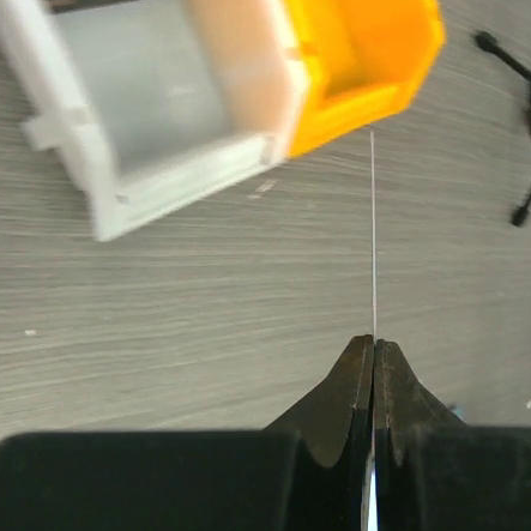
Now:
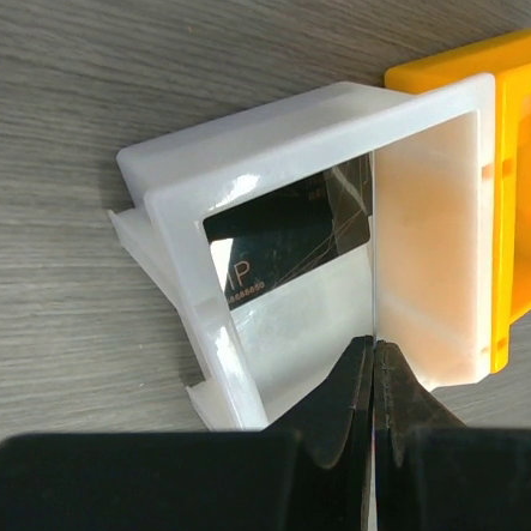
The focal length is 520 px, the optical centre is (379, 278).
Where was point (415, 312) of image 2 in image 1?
[243, 63]
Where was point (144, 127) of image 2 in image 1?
out of view
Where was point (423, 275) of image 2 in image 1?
[232, 10]
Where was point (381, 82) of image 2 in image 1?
out of view
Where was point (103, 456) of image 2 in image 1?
on the gripper
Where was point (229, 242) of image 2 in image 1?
out of view
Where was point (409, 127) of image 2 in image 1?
out of view
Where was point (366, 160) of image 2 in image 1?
out of view
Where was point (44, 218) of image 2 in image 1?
out of view
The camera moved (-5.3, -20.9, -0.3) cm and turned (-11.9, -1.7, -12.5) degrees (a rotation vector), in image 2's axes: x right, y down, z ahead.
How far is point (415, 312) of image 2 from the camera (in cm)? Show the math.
Match in image 1: (243, 63)
Lens distortion: small
Without the rotation = (243, 63) rotated by (11.9, 1.7, 12.5) degrees = (312, -102)
Disparity in y = -102 - 312 = -414 px
Pixels from centre = -102 - 278 = -380 px
Depth = (focal length * move down - pixels from centre * move ahead) / disparity = (520 * (-20.9) - (-380) * (-0.3)) / (-414) = (-10868 - 114) / (-414) = -10982 / (-414) = 26.5 cm
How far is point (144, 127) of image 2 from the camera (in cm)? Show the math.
Match in image 1: out of view, so can't triangulate
Depth ≈ 18.5 cm
